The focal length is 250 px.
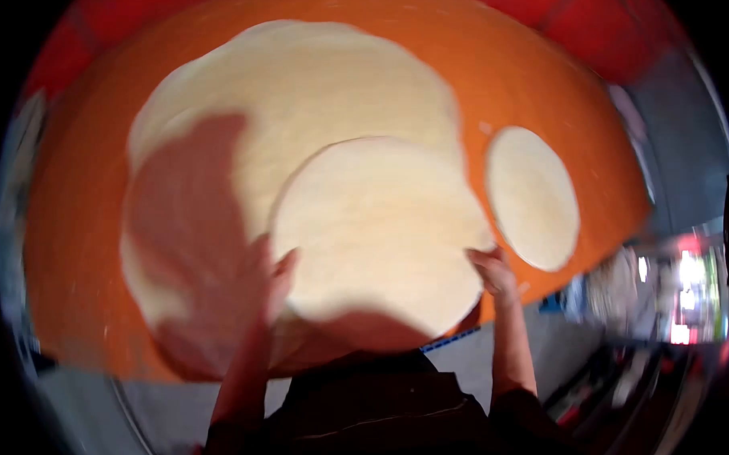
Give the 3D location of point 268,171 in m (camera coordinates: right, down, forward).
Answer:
(-0.170, -0.099, 0.404)

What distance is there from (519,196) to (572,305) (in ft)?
4.53

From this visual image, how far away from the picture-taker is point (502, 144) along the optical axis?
0.52 meters

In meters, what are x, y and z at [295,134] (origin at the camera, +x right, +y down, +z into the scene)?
(-0.130, -0.174, 0.427)

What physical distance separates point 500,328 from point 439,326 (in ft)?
0.37

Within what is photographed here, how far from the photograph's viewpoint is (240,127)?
41.5 cm

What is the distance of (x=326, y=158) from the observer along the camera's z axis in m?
0.43

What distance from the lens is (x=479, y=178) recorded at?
0.49 metres

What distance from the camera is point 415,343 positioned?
1.282 ft

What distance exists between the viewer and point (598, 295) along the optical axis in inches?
37.65

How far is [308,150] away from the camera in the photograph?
0.43m

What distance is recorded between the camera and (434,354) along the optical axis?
1247 millimetres

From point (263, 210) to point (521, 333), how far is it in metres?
0.48

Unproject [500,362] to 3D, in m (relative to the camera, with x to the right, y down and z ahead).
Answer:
(0.232, 0.231, 0.327)

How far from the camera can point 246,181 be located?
0.39 m
